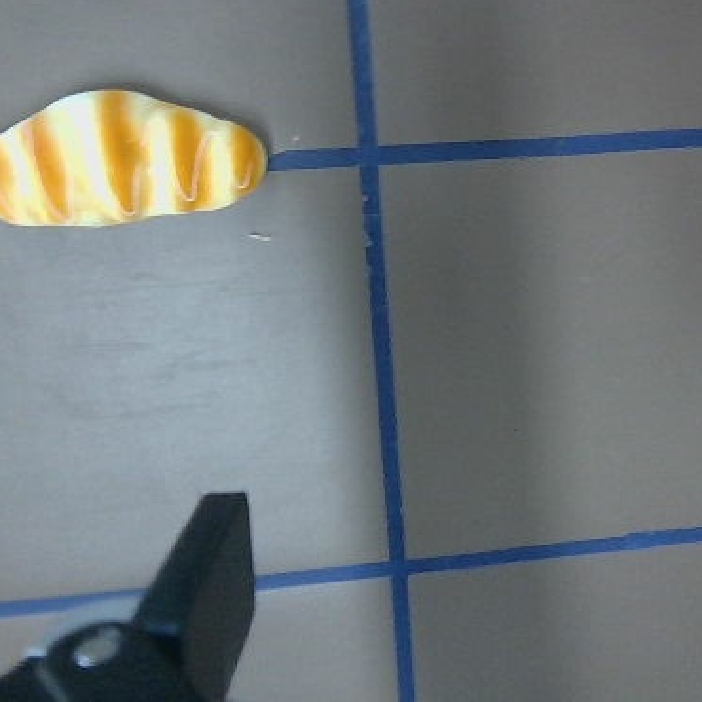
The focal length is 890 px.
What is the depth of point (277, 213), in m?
0.459
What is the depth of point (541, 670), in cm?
56.0
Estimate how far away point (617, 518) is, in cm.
53.8
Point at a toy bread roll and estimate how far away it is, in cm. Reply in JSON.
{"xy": [107, 158], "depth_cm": 41.9}
